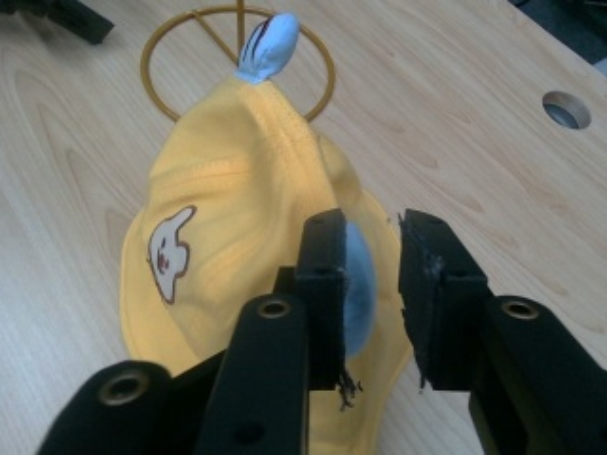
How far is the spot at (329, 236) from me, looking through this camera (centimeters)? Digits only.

9.3

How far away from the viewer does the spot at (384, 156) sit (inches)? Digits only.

12.9

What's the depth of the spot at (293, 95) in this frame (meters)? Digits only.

0.349

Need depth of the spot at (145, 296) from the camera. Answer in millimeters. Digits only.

246

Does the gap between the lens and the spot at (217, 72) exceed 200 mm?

yes

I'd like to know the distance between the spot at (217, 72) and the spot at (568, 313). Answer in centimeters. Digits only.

33.1

